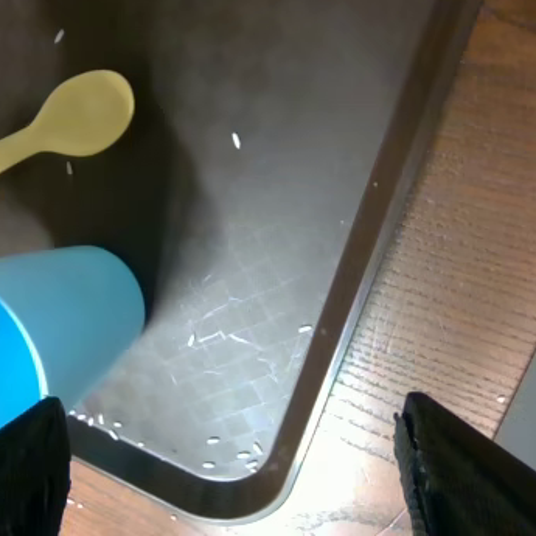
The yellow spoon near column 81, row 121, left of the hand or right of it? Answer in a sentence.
To bring the tool in line with the yellow spoon, nudge it left.
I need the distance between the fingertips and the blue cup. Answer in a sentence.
The blue cup lies roughly 4.7 inches from the fingertips.
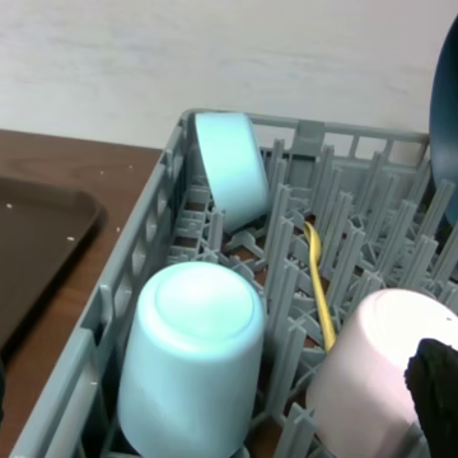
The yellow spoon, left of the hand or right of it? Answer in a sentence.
To bring the tool in line with the yellow spoon, nudge it right.
